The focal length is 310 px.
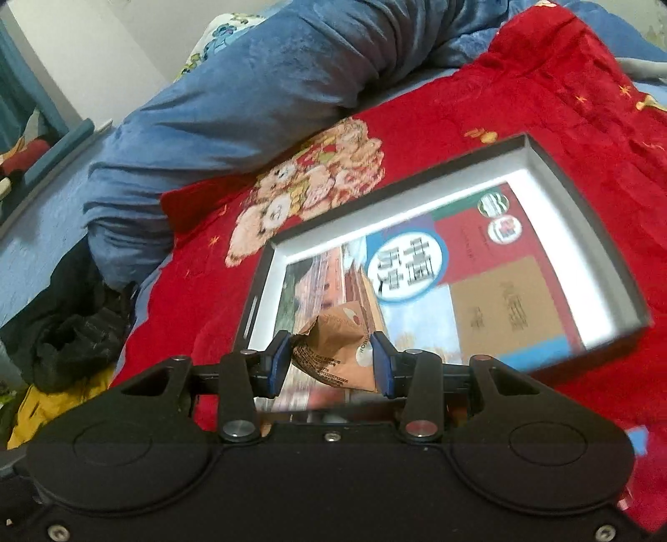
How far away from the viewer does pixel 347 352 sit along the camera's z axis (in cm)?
13.4

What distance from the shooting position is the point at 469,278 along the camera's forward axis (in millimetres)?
226

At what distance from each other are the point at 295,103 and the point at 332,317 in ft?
1.674

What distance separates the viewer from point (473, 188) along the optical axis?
0.278m

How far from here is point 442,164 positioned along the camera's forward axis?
282 millimetres

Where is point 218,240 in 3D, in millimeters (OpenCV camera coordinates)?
(-209, -42, 546)

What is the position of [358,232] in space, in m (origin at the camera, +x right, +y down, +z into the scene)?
(0.028, -0.033, 0.337)

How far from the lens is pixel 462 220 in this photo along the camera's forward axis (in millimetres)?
265

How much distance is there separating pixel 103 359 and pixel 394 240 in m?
0.611

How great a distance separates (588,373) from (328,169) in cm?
44.7

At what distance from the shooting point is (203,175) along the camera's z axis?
593mm

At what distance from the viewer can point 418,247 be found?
10.92 inches

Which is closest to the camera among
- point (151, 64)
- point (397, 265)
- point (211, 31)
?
point (397, 265)

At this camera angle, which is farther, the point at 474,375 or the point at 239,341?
the point at 239,341

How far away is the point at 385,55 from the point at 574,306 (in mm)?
576

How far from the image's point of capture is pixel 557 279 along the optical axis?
179 mm

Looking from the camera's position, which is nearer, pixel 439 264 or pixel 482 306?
pixel 482 306

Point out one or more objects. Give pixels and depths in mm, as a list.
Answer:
- brown paper packet (334, 346): 134 mm
- red blanket (521, 84): 358 mm
- colourful book (480, 267): 226 mm
- shallow black box (554, 213): 212 mm
